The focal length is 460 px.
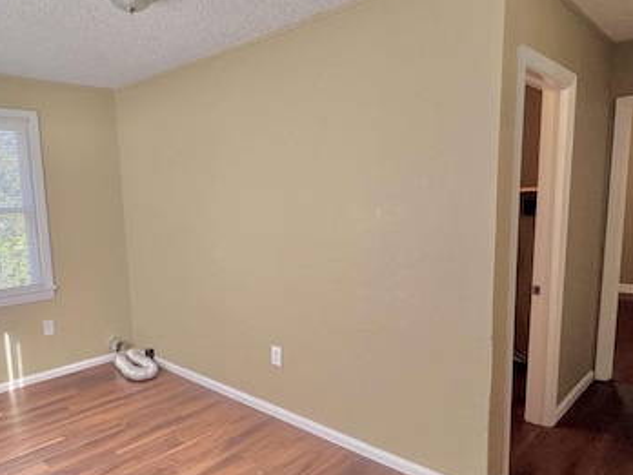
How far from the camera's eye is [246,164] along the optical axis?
293cm

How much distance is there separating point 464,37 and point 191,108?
6.04 feet

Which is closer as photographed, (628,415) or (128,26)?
(128,26)

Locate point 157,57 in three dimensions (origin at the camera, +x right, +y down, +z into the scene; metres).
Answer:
(-1.09, -1.21, 3.00)

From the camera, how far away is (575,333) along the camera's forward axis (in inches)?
134

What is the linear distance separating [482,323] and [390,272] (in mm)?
473

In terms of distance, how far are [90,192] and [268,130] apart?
1.82m

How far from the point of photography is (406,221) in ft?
7.69

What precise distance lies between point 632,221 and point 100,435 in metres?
6.78

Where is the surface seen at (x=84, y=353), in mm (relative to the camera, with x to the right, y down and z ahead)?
(-2028, 1014, 3617)

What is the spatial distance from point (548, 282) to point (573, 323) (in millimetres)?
602

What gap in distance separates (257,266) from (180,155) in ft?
3.54

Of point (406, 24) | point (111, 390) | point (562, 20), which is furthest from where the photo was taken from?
point (111, 390)

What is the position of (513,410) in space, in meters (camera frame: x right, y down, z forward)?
(1.22, 1.13, 3.23)

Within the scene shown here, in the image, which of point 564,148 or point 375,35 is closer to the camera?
point 375,35

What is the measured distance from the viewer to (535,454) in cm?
273

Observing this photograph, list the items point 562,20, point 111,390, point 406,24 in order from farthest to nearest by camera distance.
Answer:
1. point 111,390
2. point 562,20
3. point 406,24

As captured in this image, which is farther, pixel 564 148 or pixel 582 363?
pixel 582 363

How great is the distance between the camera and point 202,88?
123 inches

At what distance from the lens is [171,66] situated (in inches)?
127

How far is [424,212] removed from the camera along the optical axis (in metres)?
2.29

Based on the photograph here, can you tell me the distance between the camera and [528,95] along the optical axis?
12.6 feet

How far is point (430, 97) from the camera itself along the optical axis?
2.24 metres
